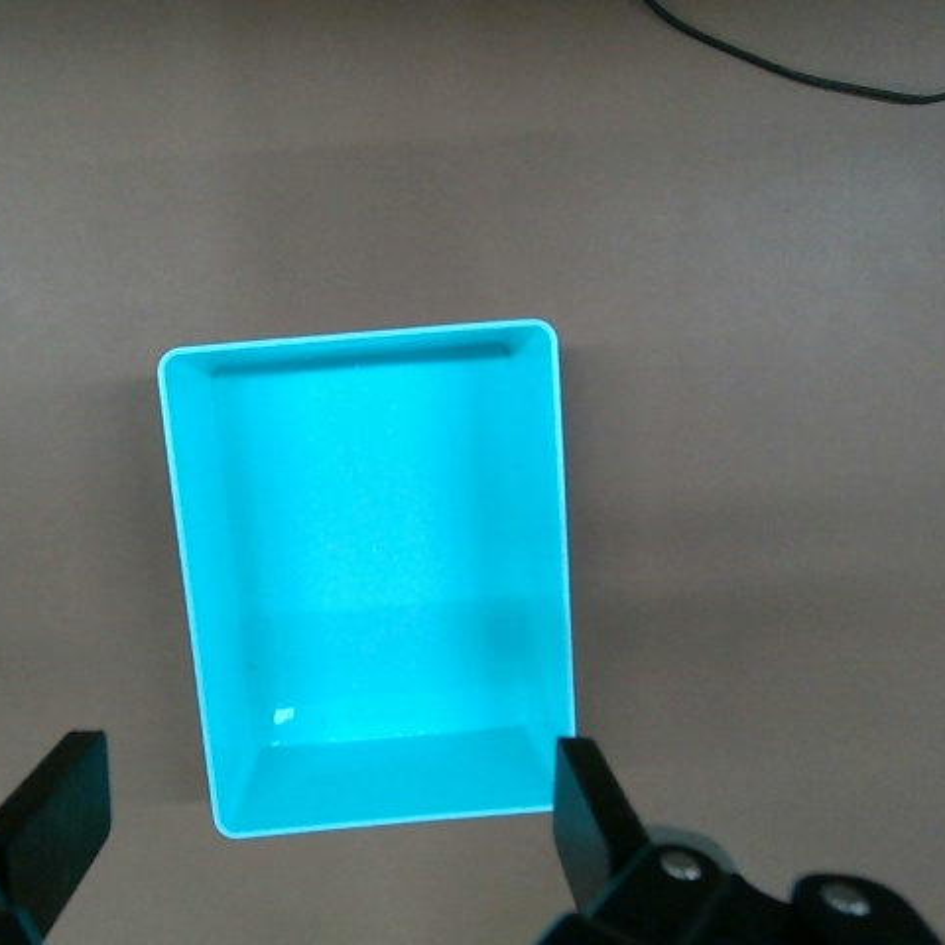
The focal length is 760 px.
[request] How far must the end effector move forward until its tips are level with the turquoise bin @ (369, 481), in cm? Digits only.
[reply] 40.6
